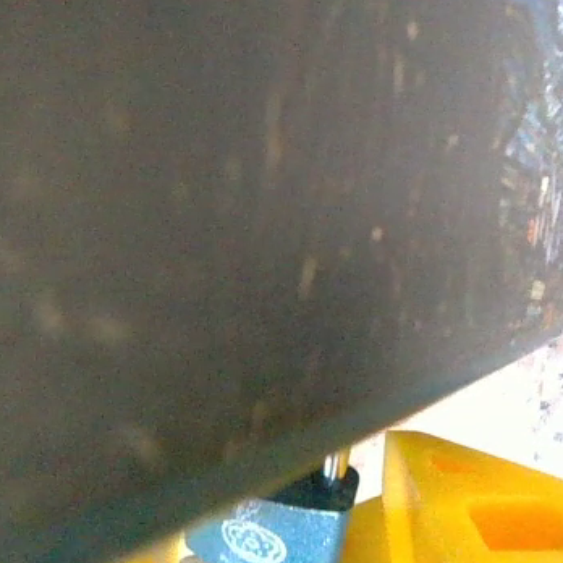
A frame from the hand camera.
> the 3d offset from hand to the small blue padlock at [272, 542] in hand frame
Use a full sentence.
Expressed in the hand's own frame, the displacement to the small blue padlock at [272, 542] is 0.2 centimeters left, 0.7 centimeters down and 0.8 centimeters back.
